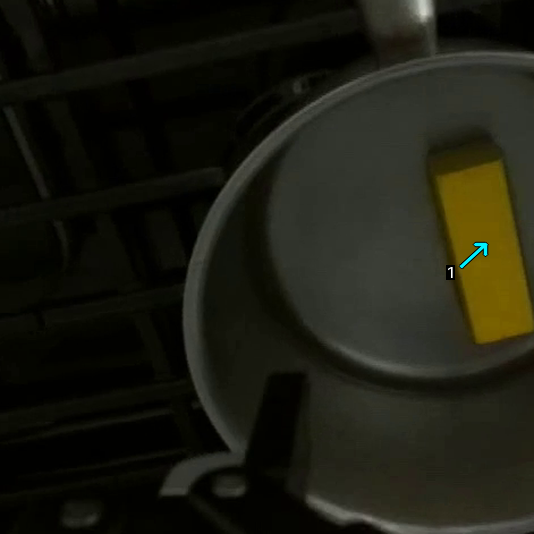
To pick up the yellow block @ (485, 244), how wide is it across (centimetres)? Best guess: 2.9 centimetres.
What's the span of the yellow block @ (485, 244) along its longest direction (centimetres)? 8.4 centimetres.
